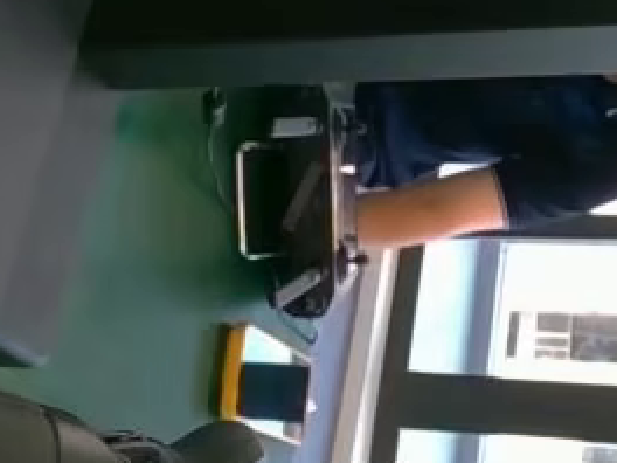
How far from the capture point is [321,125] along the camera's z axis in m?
0.718

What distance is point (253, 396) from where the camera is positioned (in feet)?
2.384

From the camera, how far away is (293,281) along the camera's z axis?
75.0 centimetres

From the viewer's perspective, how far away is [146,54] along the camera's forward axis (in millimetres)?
487
